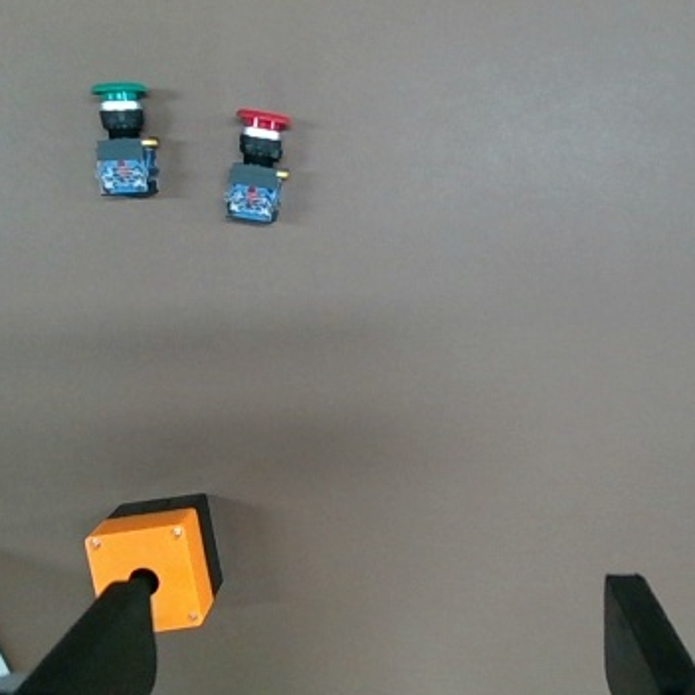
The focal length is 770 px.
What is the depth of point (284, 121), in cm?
54.8
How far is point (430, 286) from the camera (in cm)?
58.7
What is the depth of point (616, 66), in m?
0.568
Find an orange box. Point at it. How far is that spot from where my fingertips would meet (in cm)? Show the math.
Where the fingertips would meet: pixel (379, 591), depth ~ 16.4 cm
Orange box: pixel (159, 541), depth ~ 54.4 cm
Forward = object depth - fingertip depth = 54.4 - 16.4 = 38.0 cm
Right of the fingertips ~ -18.2 cm
Down from the fingertips ~ 10.4 cm
Distance = sqrt(forward**2 + right**2 + down**2) = sqrt(38.0**2 + (-18.2)**2 + 10.4**2) = 43.4 cm
